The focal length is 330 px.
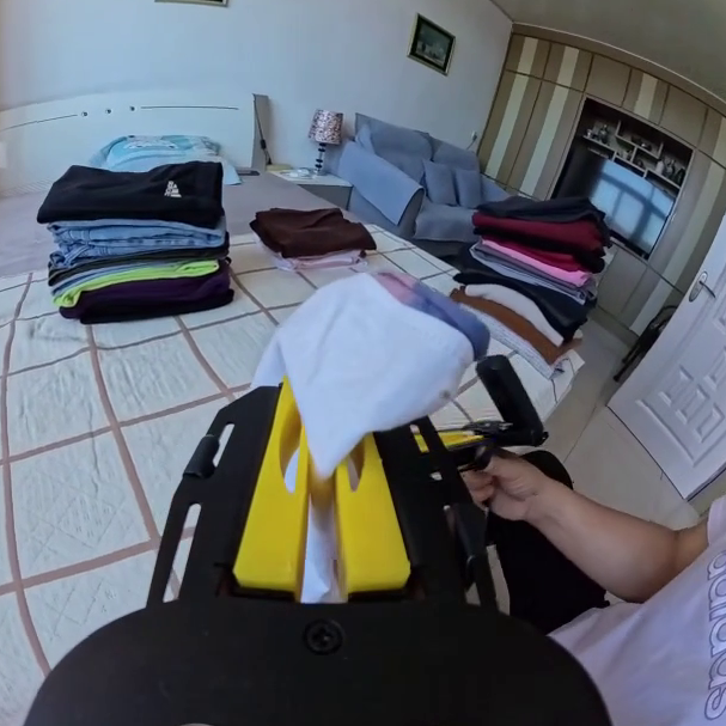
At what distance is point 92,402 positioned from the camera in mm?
431

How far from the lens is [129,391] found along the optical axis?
0.473 meters

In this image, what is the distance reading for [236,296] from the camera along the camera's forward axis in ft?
2.555

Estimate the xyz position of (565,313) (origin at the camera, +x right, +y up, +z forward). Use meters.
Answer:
(0.528, 0.129, 0.792)

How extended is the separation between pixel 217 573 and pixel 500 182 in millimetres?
4687

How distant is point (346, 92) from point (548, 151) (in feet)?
8.103

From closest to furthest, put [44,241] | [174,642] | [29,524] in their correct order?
[174,642] < [29,524] < [44,241]

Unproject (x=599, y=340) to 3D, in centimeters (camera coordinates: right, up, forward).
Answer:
(252.0, 26.1, 309.7)

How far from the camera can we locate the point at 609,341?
3.182m

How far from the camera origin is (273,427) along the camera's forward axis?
9.5 cm

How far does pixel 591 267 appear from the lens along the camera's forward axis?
727 mm

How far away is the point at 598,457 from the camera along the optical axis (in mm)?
1713

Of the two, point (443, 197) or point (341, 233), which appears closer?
point (341, 233)

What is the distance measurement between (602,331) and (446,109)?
2.937 m

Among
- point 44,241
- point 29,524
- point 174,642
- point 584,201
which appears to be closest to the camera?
point 174,642

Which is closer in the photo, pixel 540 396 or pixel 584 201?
pixel 584 201

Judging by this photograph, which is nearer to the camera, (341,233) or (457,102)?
(341,233)

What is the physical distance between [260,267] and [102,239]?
1.532ft

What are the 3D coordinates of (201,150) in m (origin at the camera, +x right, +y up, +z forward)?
(-0.939, 1.333, 1.662)

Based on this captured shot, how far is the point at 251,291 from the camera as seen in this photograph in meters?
0.811

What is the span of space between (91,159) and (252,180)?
104.1cm

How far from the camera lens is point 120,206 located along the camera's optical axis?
18.80 inches

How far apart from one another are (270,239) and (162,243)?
0.369 metres
